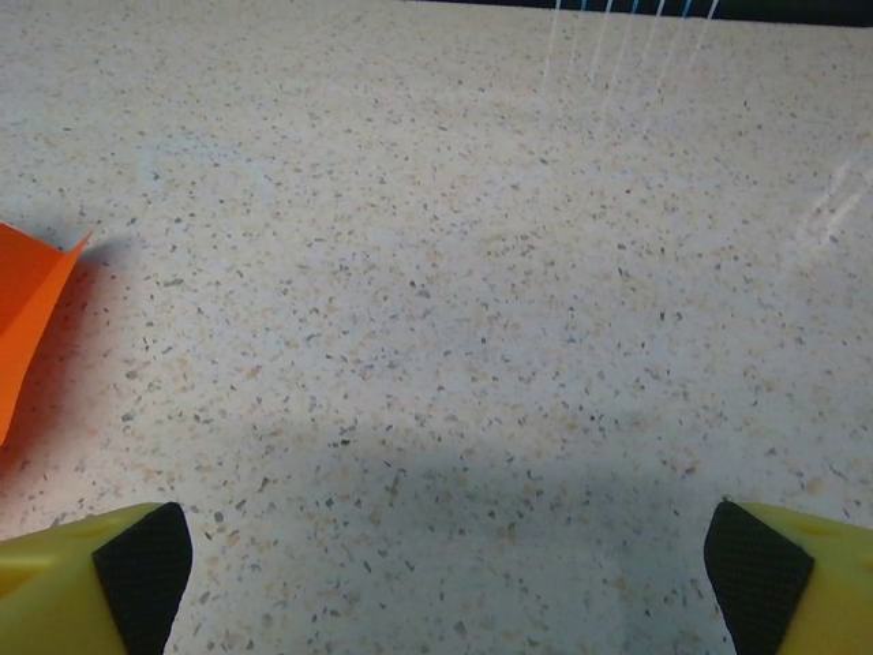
> How much space is there between your fingertips and the orange paper sheet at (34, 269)?
A. 20.3 cm
B. 34.6 cm
C. 12.0 cm
D. 58.8 cm
A
